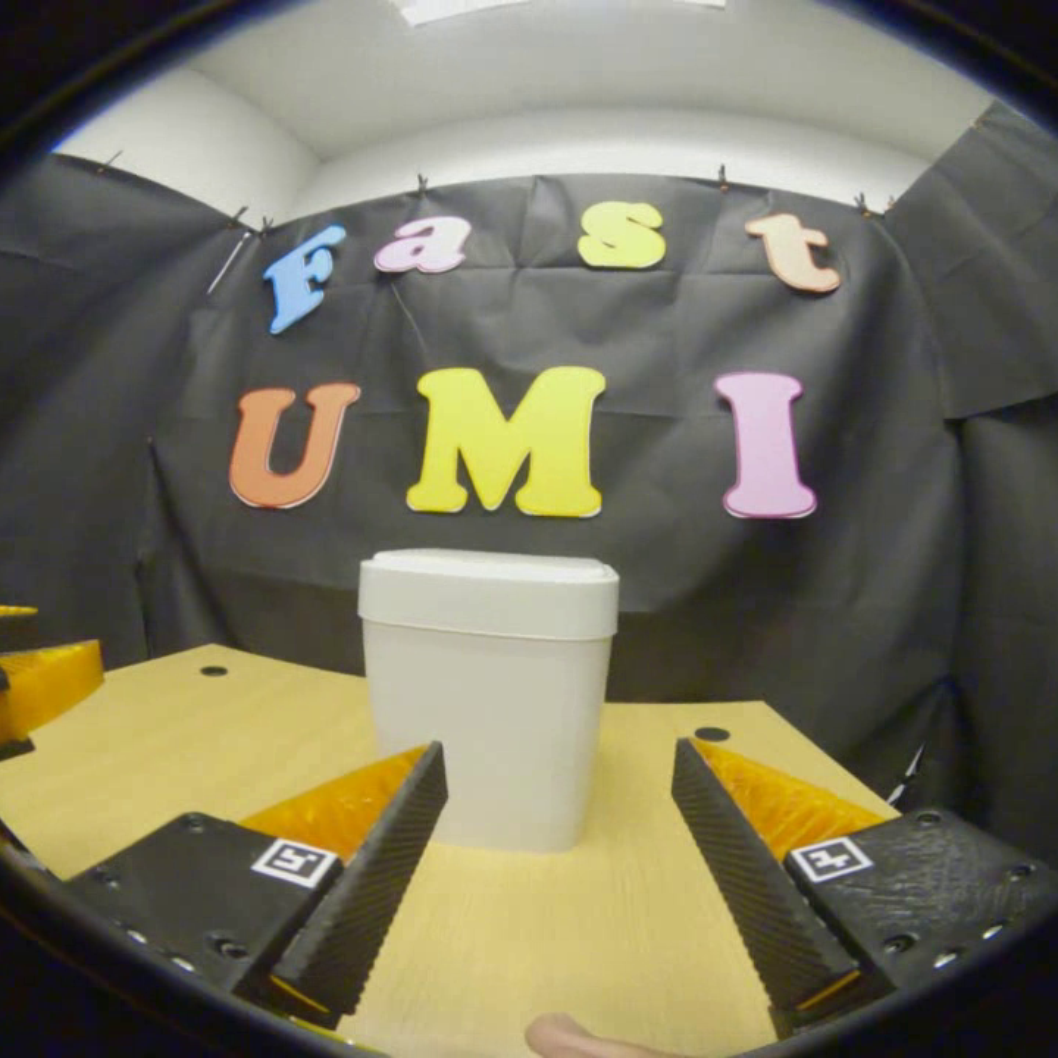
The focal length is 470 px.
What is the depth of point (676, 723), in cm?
66.4
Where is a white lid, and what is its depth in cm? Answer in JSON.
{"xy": [532, 597], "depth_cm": 31.0}
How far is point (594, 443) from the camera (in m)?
0.788
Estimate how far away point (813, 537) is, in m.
0.727
